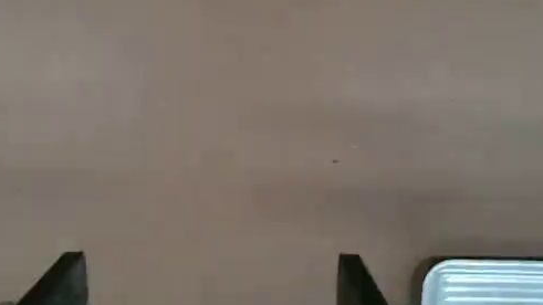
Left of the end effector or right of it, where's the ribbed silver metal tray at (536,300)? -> Right
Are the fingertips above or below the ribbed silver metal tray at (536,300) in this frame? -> Above
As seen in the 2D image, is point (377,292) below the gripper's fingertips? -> Yes
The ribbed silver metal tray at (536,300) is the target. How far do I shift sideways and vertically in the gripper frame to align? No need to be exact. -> 31 centimeters to the right, then 16 centimeters down
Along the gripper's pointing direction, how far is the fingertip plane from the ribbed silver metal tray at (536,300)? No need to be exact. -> Approx. 26 centimeters
